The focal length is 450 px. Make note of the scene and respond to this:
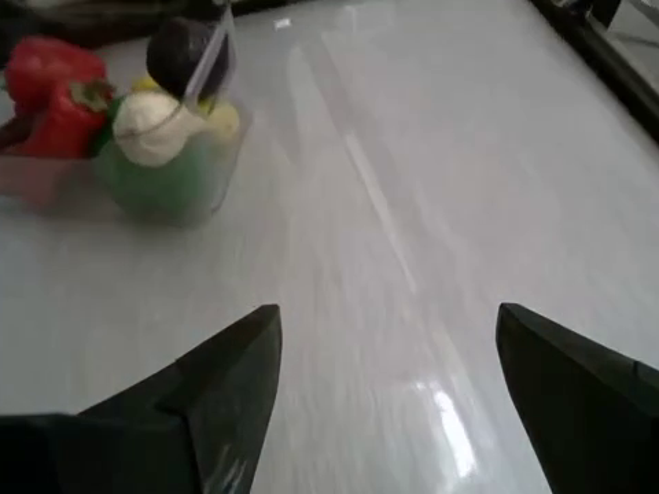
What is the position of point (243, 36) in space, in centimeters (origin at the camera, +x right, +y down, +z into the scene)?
(-9.5, -23.5, 50.3)

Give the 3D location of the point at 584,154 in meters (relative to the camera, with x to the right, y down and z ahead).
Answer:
(0.216, -0.079, 0.367)

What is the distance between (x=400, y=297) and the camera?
317 mm

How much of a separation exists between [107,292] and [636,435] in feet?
1.162

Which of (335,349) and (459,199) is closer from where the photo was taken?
(335,349)

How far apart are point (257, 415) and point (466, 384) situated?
0.738 feet

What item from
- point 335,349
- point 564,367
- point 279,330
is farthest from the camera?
point 335,349

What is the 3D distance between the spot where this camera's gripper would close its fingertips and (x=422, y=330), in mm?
203

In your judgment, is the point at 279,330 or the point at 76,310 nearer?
the point at 279,330

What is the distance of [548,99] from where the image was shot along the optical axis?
0.406 metres

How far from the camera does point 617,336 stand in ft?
0.932

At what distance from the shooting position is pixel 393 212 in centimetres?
35.6

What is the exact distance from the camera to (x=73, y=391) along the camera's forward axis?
306 mm

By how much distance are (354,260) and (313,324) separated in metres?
0.059

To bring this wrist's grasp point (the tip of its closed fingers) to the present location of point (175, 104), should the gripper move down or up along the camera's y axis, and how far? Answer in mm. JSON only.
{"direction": "up", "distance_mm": 111}

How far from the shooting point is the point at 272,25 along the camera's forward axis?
509mm

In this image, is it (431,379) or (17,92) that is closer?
(431,379)

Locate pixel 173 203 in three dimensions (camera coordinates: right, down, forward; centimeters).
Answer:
(-12.0, -3.3, 35.0)

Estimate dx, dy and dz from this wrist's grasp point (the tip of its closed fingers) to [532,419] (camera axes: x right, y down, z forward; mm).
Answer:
(26, 16, -20)

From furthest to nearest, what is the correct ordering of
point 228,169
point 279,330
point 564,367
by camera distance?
point 228,169, point 279,330, point 564,367

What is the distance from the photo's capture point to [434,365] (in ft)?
0.947

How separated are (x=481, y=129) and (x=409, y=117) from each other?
0.214 ft

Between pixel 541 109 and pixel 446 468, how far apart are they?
0.320 meters

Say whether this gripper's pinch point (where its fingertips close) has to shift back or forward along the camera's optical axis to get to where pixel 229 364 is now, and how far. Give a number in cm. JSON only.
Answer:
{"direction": "back", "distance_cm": 3.4}

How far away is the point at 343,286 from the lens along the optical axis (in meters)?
0.326

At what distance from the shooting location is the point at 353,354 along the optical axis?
0.979 ft

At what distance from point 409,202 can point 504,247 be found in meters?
0.082
